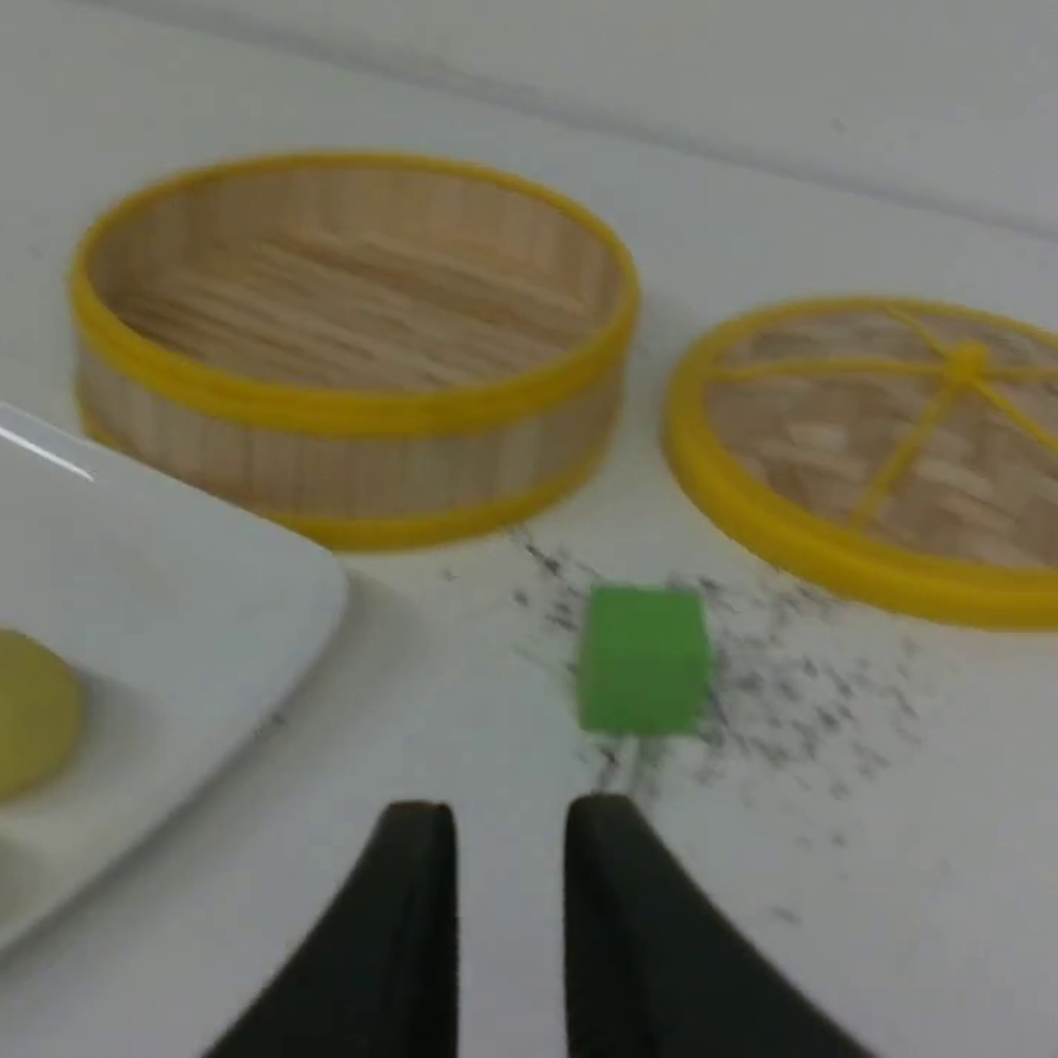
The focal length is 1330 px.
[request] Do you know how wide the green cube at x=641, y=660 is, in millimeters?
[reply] Around 40 mm, I'd say.
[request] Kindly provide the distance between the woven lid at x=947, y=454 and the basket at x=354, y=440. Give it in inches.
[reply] My estimate is 8.7 in.
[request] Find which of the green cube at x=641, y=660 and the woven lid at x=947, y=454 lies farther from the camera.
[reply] Probably the woven lid.
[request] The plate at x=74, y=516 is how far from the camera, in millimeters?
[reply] The plate at x=74, y=516 sits about 472 mm away.
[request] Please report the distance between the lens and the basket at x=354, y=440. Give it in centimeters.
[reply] It's 44.6 cm away.
